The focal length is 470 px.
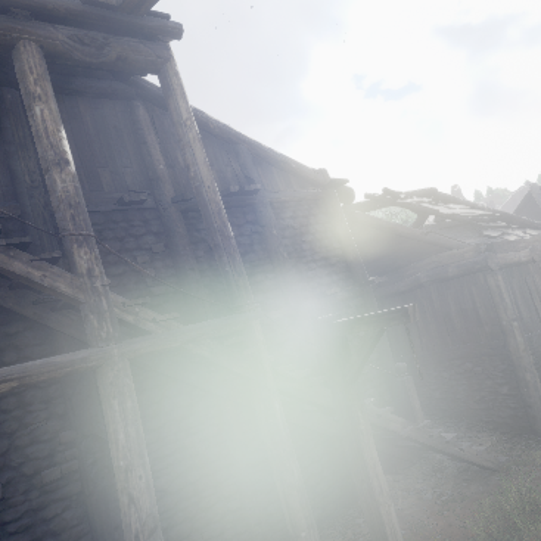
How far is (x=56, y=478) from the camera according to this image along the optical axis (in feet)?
26.6

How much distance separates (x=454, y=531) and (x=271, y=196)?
8420 millimetres

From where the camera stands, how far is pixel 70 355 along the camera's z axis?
6.67 metres

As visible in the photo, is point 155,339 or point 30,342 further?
point 30,342

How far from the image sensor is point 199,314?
1013 cm

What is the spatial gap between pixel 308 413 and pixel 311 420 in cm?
18

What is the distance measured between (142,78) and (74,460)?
7777 mm

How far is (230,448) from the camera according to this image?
9778 millimetres

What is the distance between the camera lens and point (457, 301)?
1378 cm

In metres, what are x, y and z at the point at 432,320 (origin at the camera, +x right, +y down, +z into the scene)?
(5.25, 1.61, 14.65)

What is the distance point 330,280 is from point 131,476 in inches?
282

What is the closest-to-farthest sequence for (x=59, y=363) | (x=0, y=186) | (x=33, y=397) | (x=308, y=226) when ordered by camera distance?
(x=59, y=363) → (x=33, y=397) → (x=0, y=186) → (x=308, y=226)

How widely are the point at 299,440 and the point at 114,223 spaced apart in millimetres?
6102

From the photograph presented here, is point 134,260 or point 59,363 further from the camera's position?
point 134,260

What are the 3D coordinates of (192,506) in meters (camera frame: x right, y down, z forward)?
(-1.41, 4.43, 9.21)

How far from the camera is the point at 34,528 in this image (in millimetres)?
7871

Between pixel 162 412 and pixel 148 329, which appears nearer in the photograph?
pixel 148 329

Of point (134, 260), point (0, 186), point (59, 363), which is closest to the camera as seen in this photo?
point (59, 363)

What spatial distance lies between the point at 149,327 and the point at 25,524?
3.62 metres

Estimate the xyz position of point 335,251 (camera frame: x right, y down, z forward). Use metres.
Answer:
(1.83, -0.53, 12.79)

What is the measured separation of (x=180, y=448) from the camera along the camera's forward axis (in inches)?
366

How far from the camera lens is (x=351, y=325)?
5.75 metres

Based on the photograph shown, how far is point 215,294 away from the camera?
1058 cm
